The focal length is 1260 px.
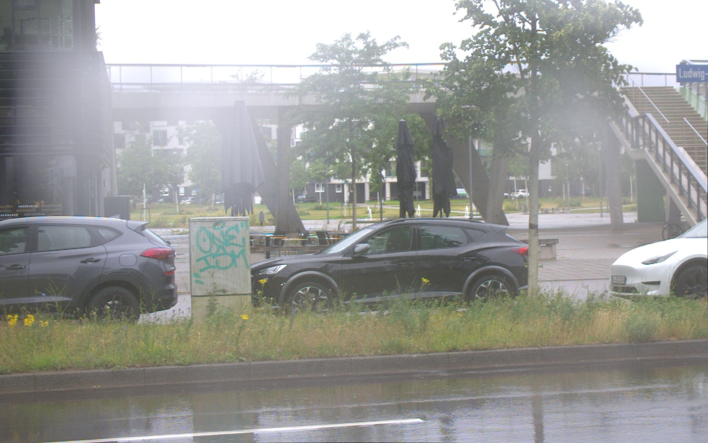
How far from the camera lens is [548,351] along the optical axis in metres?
13.0

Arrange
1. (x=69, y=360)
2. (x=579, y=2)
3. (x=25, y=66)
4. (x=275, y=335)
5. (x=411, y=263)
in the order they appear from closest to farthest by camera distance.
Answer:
(x=69, y=360) < (x=275, y=335) < (x=579, y=2) < (x=411, y=263) < (x=25, y=66)

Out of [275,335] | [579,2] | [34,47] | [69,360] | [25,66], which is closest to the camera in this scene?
[69,360]

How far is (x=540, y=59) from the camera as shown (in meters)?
15.4

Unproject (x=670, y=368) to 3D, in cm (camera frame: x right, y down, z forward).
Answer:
(336, 158, 1331)

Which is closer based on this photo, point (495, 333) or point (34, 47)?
point (495, 333)

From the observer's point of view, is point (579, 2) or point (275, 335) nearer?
point (275, 335)

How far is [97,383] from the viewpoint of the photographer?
38.6ft

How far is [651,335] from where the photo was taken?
1322 centimetres

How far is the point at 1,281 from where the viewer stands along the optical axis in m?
17.0

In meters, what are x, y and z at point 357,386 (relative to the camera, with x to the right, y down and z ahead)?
(0.05, 1.65, 12.37)

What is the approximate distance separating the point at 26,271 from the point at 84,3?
15290mm

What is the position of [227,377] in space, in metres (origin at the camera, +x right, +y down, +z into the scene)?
(-1.18, 1.52, 12.03)

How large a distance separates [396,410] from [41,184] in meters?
24.1

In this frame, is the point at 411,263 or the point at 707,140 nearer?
the point at 411,263

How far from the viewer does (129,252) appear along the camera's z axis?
56.9 ft

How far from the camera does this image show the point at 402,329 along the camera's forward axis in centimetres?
1360

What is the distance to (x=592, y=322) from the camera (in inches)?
532

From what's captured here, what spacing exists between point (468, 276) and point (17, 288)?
6.33 m

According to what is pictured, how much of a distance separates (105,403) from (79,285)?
5651mm

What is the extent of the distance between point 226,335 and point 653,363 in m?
4.48

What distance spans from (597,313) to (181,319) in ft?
16.2

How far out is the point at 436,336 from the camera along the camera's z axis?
13241mm
